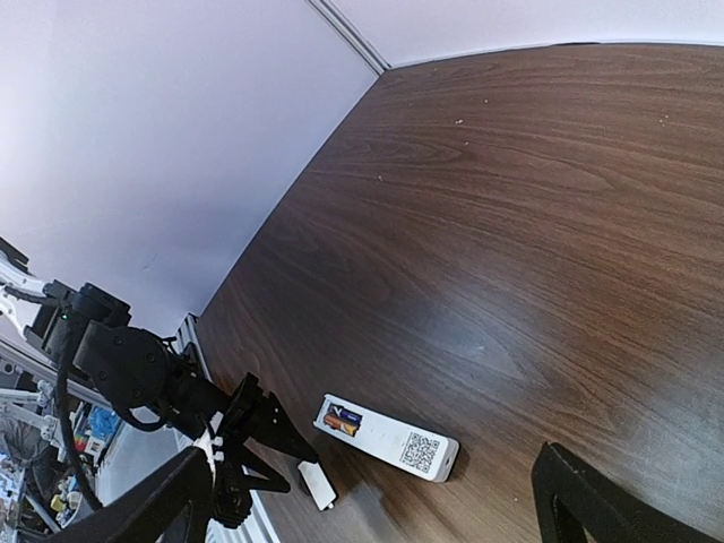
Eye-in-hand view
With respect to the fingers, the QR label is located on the right.
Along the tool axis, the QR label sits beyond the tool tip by 12.7 cm.
